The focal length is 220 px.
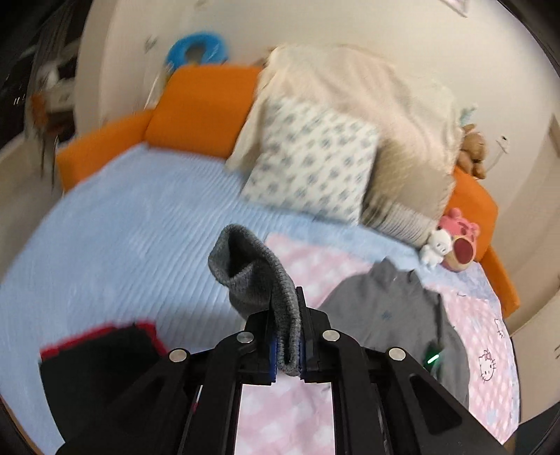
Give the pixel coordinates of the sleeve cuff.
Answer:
[244,269]

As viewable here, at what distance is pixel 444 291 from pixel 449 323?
0.646 ft

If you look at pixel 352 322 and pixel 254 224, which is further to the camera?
pixel 254 224

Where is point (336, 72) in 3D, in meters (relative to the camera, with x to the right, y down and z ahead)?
(0.195, -0.570, 0.567)

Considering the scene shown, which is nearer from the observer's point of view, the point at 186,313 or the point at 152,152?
the point at 186,313

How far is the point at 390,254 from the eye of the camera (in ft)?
2.229

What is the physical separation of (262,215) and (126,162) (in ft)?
1.569

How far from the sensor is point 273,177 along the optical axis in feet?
1.917

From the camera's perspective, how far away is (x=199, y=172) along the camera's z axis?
60.7cm

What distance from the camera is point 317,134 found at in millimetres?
532

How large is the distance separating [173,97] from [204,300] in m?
0.644

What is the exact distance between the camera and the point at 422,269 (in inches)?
27.01

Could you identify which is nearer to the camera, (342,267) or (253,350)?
(253,350)

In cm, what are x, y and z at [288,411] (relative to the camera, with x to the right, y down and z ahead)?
(1.3, 29.4, 27.4)

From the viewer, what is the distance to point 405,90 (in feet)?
1.954

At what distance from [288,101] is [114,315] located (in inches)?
26.05

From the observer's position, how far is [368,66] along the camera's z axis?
56.1 centimetres

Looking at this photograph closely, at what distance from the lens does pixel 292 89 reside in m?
0.548
